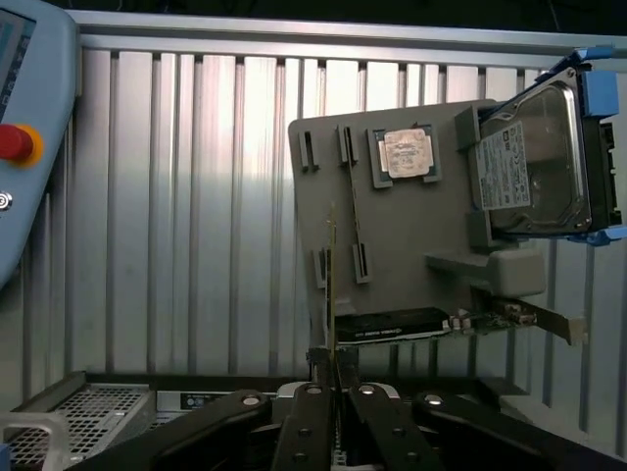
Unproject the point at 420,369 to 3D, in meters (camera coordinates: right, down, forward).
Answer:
(0.106, 0.126, 0.376)

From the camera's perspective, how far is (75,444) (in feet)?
0.862

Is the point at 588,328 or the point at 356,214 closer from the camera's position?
the point at 356,214

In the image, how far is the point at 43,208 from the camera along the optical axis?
364 millimetres

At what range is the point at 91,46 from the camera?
36.5cm

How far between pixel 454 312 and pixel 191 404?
0.262 meters

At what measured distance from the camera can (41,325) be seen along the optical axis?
363mm

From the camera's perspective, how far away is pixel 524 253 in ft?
0.771

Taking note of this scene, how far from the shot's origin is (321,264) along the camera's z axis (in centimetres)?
36.0

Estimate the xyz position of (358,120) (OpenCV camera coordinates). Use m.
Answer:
(0.044, -0.114, 0.367)

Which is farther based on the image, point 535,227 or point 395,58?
point 395,58

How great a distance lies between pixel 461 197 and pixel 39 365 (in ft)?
1.424

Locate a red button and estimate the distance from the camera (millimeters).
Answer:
[15,142], 309 millimeters

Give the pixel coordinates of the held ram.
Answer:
[332,280]

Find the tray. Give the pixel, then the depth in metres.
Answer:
[392,246], 0.368 metres

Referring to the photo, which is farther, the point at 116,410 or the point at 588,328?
the point at 588,328

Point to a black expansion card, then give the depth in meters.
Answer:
[392, 325], 0.298 meters

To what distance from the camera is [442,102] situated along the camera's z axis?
0.382 metres

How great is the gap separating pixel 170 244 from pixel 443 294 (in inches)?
10.45

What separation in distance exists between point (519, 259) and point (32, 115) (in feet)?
1.305

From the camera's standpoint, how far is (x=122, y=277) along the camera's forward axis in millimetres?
366
